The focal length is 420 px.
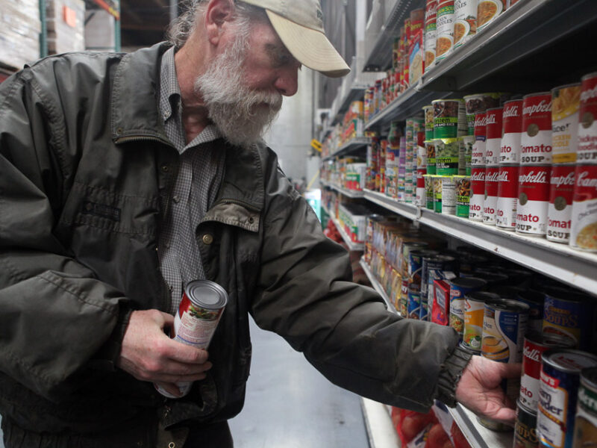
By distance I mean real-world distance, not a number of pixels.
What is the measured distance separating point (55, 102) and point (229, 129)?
488 mm

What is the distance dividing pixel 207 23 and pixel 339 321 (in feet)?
3.38

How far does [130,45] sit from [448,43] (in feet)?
35.1

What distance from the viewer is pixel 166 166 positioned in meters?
1.26

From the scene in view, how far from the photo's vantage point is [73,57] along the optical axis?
1.27 metres

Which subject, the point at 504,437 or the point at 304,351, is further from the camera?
the point at 304,351

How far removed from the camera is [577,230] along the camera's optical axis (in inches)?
27.9

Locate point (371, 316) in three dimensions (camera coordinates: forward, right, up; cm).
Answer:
(128, 22, -28)

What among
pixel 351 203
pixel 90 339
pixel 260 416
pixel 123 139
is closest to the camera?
pixel 90 339

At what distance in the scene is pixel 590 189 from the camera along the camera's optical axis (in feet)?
2.26

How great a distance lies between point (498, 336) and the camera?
1.09 meters

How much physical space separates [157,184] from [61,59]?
460 millimetres

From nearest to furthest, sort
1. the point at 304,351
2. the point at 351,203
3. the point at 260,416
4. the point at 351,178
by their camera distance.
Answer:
the point at 304,351 < the point at 260,416 < the point at 351,178 < the point at 351,203

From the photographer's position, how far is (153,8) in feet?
25.1

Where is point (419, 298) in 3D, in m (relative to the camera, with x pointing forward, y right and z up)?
(1.89, 0.54, -0.33)

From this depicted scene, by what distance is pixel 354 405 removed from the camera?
2.84 meters

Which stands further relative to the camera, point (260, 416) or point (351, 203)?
point (351, 203)

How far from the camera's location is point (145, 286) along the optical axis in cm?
120

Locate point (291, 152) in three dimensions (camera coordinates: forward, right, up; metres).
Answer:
(14.11, -0.24, 2.37)

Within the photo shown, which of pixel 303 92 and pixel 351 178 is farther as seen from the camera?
pixel 303 92

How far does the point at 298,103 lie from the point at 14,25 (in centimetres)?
1124

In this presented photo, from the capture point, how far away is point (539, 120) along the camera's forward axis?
2.81ft

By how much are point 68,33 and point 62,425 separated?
13.5 feet
